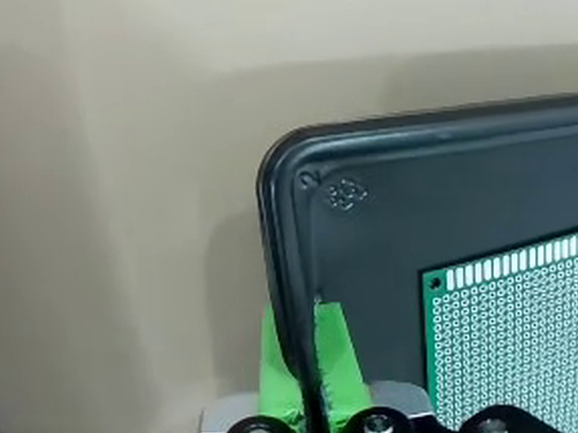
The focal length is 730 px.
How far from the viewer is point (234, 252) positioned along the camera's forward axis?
0.162 m

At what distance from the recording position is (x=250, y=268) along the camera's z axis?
0.537 feet

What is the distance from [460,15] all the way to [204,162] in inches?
2.51

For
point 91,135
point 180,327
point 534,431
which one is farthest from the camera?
point 180,327

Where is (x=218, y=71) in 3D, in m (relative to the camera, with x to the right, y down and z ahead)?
(-0.015, -0.029, 0.145)

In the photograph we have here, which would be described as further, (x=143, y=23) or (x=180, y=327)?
(x=180, y=327)

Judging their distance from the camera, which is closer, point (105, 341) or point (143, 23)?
point (143, 23)

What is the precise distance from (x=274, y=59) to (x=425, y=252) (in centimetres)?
5.4

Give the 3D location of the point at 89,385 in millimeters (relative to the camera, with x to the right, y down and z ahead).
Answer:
(-48, 41, 167)

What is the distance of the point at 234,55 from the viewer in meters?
0.145

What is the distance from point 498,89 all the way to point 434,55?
18mm

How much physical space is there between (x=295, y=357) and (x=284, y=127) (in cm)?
5.0

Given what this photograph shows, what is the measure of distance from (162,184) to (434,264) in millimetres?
62

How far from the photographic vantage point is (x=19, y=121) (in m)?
0.141

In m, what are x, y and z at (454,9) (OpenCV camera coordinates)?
(0.036, -0.044, 0.150)

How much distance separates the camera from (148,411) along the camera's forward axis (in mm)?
173

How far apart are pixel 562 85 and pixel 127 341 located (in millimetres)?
118

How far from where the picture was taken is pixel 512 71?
0.517 ft

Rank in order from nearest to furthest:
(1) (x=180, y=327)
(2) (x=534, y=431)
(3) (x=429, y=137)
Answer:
(2) (x=534, y=431) < (3) (x=429, y=137) < (1) (x=180, y=327)

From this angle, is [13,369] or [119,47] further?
[13,369]

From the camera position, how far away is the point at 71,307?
6.26 inches

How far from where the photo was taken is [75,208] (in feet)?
0.494

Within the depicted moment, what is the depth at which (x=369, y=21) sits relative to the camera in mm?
147
